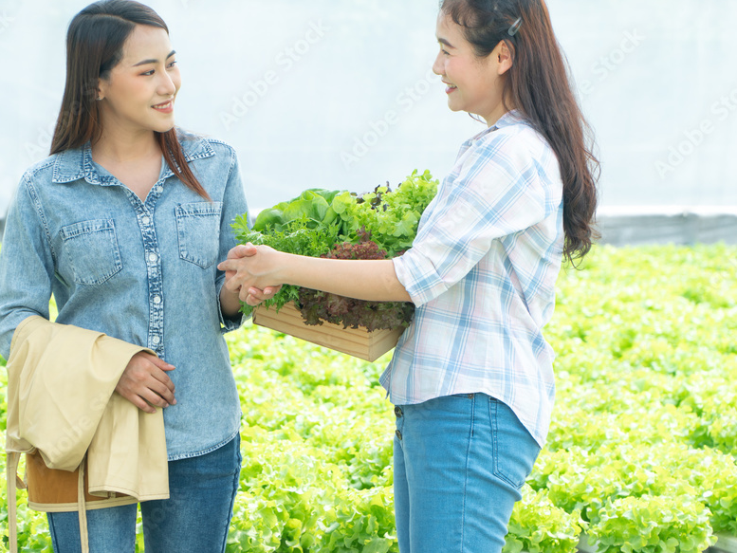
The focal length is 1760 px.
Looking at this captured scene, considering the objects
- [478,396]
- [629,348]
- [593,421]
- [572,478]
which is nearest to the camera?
[478,396]

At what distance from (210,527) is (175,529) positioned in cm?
9

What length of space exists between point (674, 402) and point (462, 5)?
6.79 metres

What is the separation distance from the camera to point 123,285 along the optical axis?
4.17 meters

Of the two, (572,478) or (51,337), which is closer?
(51,337)

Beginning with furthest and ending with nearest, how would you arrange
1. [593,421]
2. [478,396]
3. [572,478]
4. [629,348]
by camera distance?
[629,348] > [593,421] > [572,478] > [478,396]

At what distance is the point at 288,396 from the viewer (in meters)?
9.67

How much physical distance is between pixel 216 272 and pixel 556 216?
1.04 metres

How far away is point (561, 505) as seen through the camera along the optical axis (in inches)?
293

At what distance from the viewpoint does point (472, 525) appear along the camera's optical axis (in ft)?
12.2

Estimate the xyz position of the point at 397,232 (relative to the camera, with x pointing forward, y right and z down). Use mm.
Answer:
(4166, 70, -103)

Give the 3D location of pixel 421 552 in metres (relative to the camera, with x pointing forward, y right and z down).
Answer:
(3.79, 0.11, 0.59)

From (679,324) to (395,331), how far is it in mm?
9317

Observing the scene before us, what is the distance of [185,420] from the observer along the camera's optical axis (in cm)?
418

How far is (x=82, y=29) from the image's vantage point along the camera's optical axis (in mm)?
4139

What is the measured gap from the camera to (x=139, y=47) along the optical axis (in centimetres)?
417

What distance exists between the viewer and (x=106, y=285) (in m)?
4.17

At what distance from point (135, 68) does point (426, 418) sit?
110 cm

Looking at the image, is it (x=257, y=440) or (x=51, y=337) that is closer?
(x=51, y=337)

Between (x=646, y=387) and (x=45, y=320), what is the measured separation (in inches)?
276

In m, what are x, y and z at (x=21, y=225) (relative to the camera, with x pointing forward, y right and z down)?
(4.12, -0.82, -0.12)

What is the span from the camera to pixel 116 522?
405 cm

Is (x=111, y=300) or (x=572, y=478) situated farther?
(x=572, y=478)
